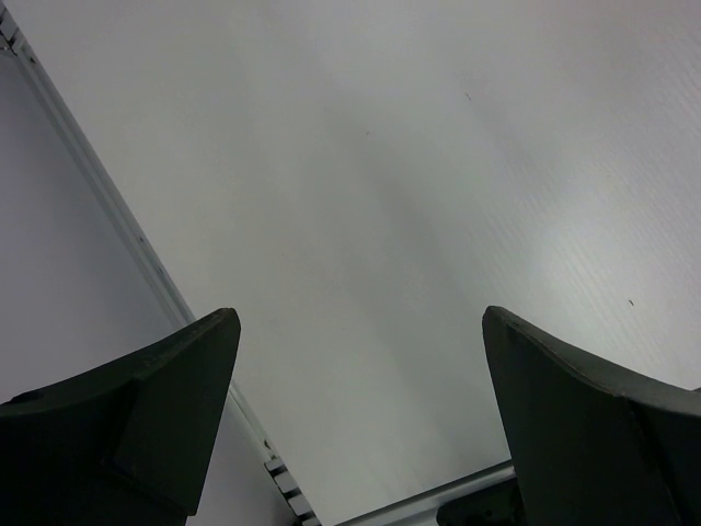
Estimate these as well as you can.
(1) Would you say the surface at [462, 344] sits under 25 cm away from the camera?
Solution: Nope
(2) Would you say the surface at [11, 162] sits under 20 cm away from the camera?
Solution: Nope
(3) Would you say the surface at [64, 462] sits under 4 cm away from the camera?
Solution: Nope
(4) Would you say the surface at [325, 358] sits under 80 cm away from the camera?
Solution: Yep
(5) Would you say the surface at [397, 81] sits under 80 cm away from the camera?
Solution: Yep
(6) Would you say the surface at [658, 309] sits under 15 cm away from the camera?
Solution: Nope
